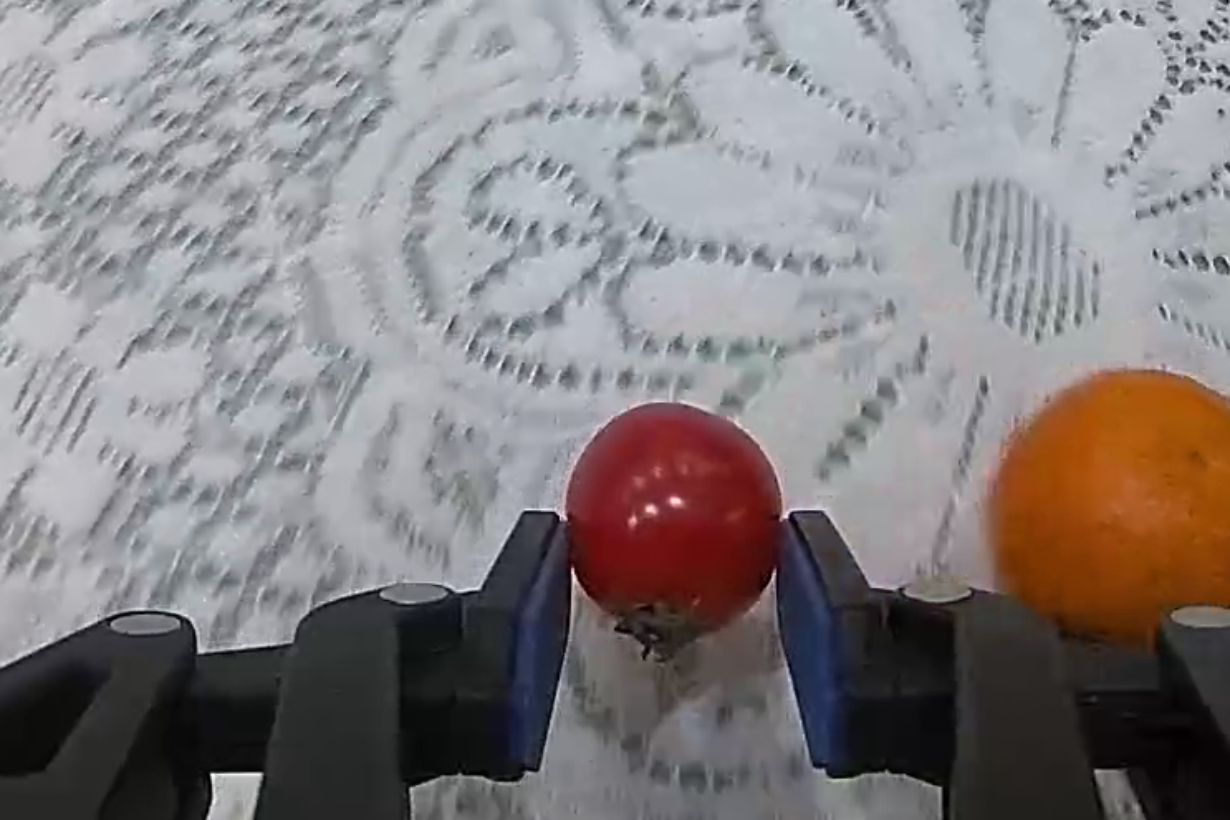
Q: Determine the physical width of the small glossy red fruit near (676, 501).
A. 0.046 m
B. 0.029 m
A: B
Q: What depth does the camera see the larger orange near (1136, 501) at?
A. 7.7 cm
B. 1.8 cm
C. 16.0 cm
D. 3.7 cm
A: C
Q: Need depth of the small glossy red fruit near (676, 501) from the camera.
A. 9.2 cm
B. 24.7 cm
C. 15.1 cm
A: C
